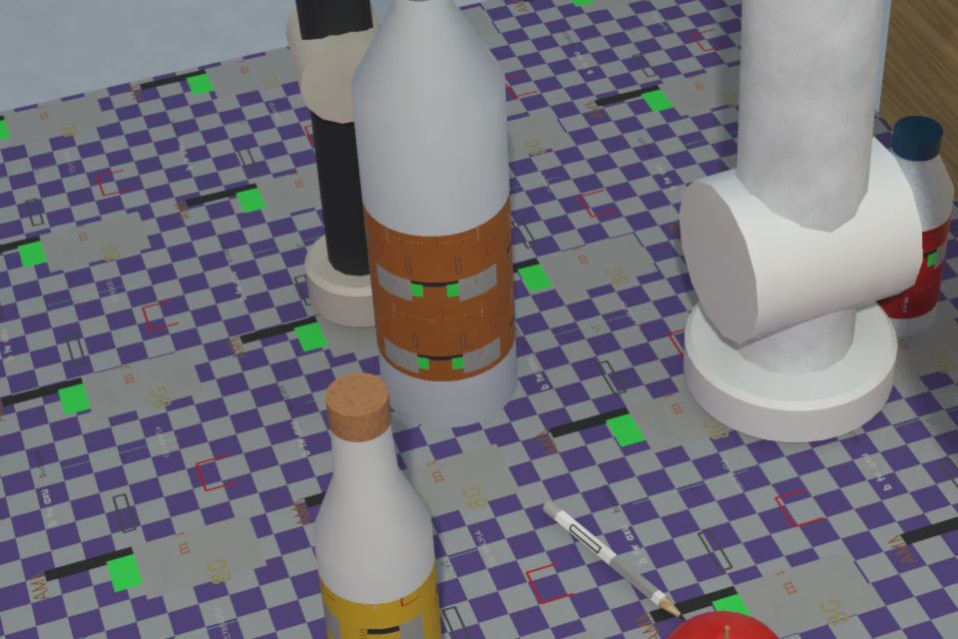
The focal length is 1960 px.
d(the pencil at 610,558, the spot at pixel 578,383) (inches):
6.2
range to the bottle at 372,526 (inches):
37.6
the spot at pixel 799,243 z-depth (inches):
44.6
